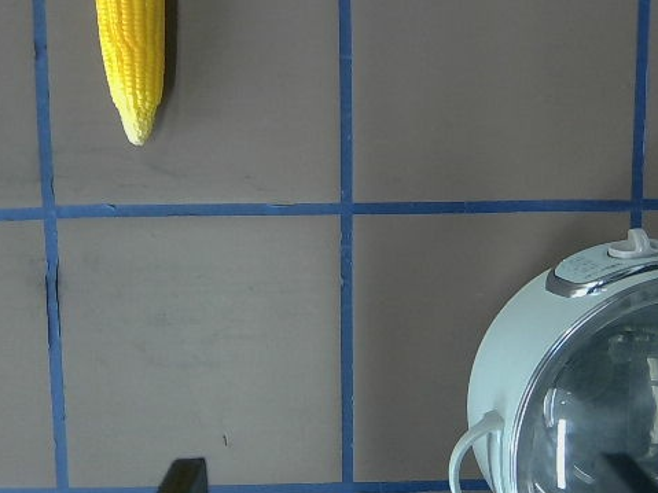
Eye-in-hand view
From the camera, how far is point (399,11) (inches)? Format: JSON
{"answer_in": 19.7}

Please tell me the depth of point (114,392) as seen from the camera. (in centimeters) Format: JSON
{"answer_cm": 53.5}

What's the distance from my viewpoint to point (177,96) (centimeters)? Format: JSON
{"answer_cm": 51.1}

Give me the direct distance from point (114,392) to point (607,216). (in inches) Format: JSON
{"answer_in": 17.1}

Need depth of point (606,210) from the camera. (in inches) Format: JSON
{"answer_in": 20.4}

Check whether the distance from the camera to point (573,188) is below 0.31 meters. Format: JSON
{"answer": false}

